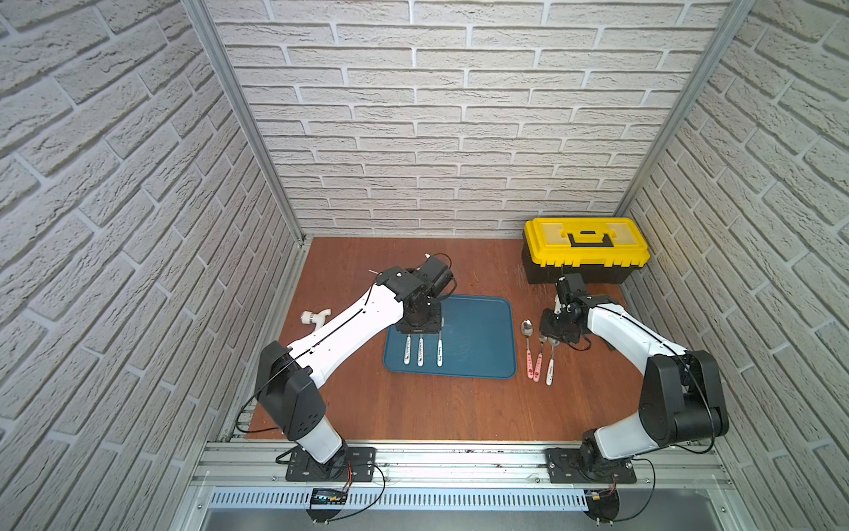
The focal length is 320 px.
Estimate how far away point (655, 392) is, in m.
0.461
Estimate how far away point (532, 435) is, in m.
0.805
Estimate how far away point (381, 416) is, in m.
0.829
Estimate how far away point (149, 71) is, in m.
0.601
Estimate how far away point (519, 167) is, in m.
1.037
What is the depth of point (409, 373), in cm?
88.8
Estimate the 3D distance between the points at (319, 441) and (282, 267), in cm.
74.7
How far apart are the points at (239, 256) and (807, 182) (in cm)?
126.7
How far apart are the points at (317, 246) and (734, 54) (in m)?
1.297
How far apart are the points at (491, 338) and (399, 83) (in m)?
0.750
